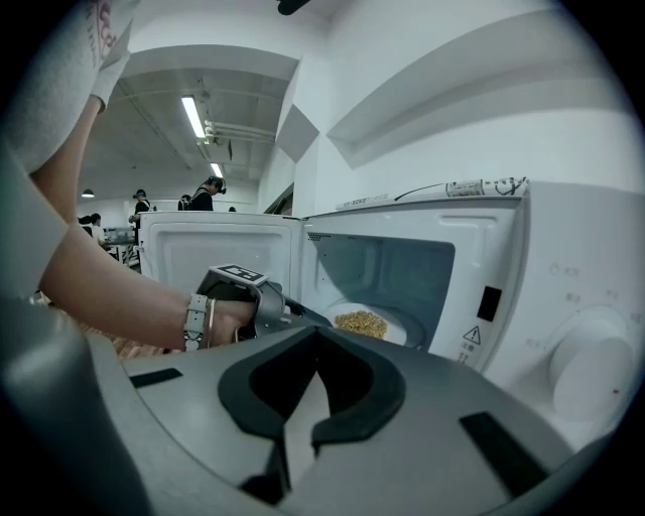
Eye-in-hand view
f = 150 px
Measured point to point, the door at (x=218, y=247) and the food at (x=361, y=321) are 0.32 m apart.
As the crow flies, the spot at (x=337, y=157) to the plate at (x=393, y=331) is 0.76 m.
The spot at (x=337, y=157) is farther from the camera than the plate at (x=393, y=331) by 0.43 m.
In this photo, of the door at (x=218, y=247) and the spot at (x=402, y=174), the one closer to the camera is the door at (x=218, y=247).
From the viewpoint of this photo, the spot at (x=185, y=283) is 0.25 m away.
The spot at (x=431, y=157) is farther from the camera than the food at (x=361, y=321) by 0.09 m.
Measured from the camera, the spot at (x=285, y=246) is 0.33 m away.
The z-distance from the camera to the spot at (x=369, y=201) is 0.18 m.
